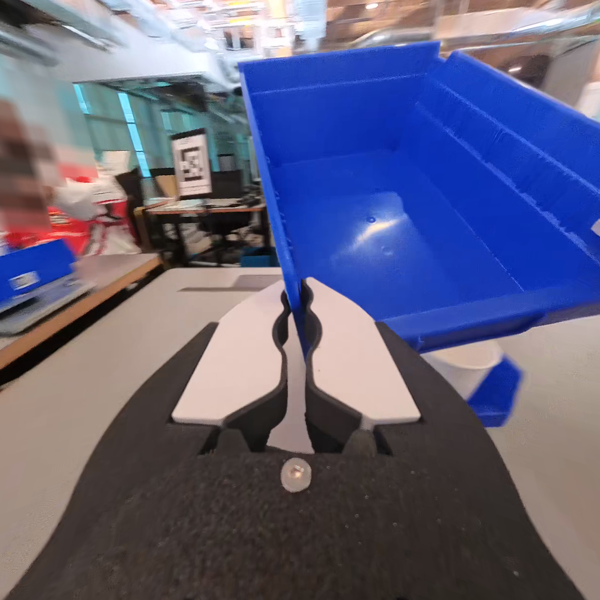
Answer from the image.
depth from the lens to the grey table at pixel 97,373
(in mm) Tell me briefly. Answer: Estimated at 449 mm.
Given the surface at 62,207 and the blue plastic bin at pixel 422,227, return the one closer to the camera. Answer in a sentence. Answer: That would be the blue plastic bin at pixel 422,227.
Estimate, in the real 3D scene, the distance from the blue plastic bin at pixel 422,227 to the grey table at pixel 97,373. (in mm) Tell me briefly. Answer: Just about 561 mm.
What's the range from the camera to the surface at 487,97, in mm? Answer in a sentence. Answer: I'd say 221 mm.
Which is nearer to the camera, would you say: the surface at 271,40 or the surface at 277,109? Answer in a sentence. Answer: The surface at 277,109 is closer to the camera.
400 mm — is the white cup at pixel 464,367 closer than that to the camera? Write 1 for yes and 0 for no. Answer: 1
